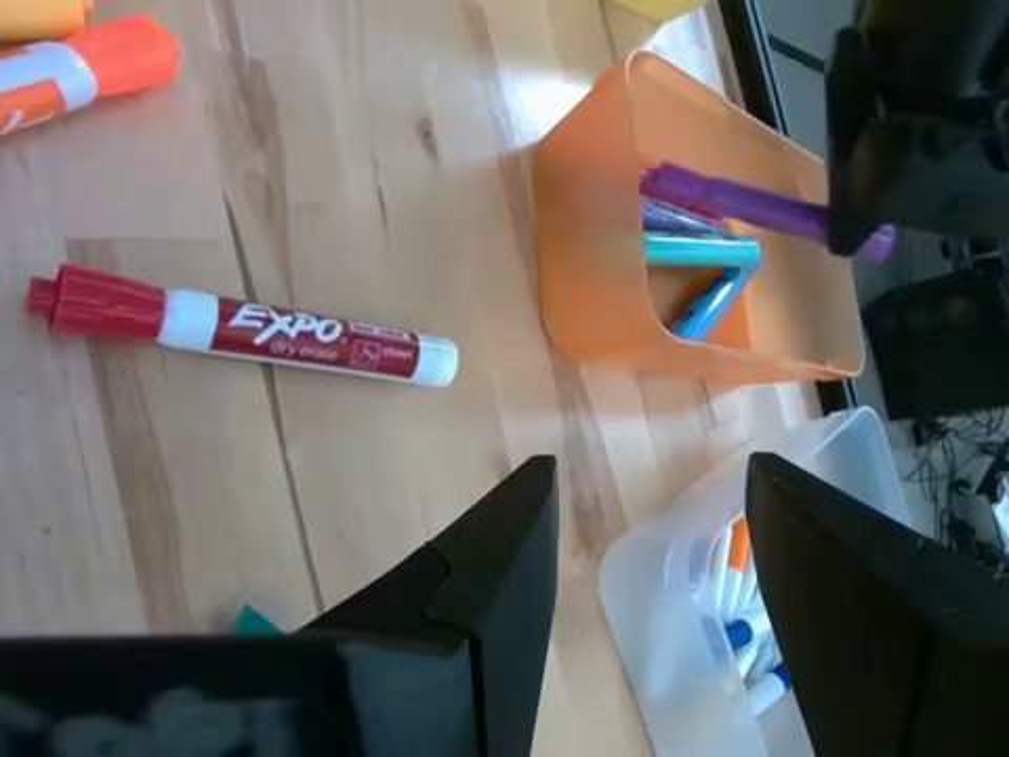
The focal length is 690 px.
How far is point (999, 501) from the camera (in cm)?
276.9
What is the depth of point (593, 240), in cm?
27.9
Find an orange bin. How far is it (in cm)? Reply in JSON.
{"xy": [650, 118], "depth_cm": 32.3}
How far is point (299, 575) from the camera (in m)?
0.21
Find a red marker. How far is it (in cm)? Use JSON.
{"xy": [93, 303], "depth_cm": 17.2}
